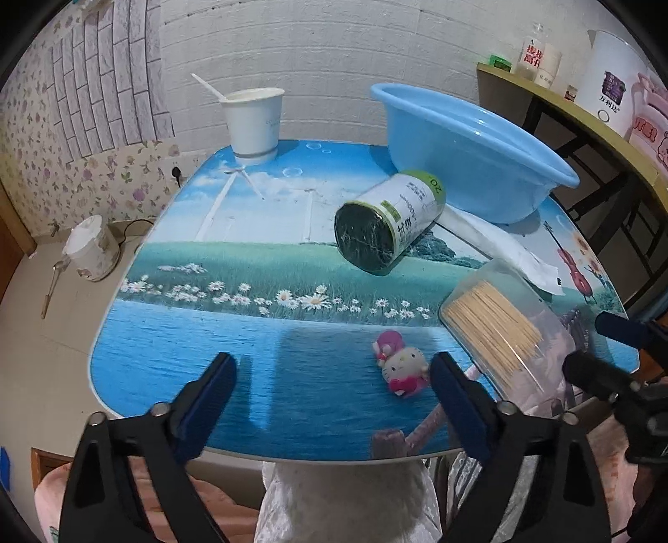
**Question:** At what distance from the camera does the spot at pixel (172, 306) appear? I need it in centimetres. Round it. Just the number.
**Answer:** 15

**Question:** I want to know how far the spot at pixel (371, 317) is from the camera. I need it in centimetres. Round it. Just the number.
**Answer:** 15

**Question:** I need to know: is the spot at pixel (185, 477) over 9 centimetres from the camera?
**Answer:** no

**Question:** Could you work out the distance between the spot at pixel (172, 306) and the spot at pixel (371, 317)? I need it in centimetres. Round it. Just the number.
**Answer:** 13

